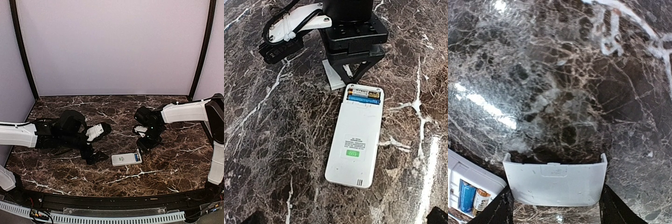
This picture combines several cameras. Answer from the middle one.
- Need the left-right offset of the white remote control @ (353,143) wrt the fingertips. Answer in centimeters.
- 0.9 cm to the right.
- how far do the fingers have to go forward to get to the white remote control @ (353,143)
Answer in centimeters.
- 13.0 cm.
